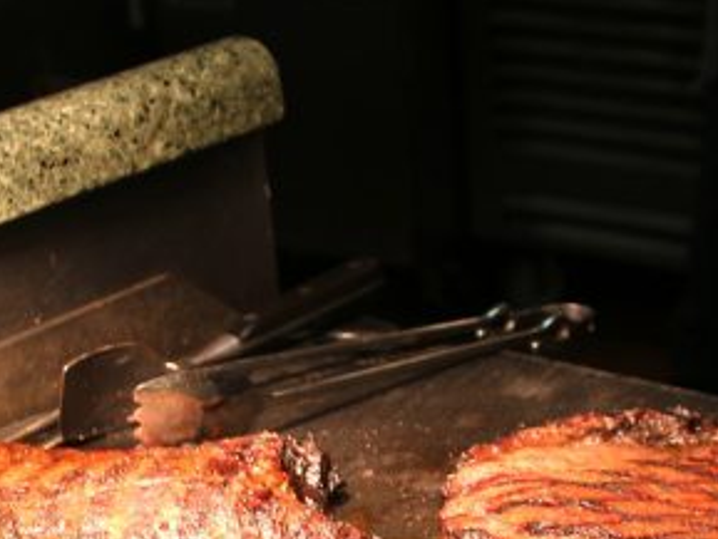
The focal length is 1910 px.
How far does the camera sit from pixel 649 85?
5230mm

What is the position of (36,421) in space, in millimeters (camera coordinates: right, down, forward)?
(-386, 181, 2287)

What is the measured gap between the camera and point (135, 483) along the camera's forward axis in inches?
77.7

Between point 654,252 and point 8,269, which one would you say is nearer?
point 8,269

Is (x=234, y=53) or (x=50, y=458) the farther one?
(x=234, y=53)

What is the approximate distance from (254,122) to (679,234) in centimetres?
287

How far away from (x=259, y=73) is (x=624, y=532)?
0.97m

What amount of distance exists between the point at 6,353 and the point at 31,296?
83mm

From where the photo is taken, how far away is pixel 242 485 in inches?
77.6

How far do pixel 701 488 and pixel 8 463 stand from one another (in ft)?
2.37

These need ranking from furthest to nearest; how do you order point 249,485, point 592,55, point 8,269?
point 592,55 → point 8,269 → point 249,485

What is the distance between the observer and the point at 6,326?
235 centimetres

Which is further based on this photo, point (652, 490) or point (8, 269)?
point (8, 269)

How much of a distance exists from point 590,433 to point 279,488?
365mm

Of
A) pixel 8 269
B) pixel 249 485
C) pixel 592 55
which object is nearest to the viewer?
pixel 249 485

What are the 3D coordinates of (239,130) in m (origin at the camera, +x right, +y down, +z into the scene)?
(-0.16, -0.19, 2.59)

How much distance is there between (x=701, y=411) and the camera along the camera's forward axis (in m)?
2.26

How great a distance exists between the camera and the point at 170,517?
75.3 inches

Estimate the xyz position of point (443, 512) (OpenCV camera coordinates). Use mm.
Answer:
(86, 247, 1974)

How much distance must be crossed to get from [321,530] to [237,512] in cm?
9

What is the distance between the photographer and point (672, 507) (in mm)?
1936

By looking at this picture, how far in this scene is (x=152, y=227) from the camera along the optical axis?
8.31 ft

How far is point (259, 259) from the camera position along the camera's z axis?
2717 mm
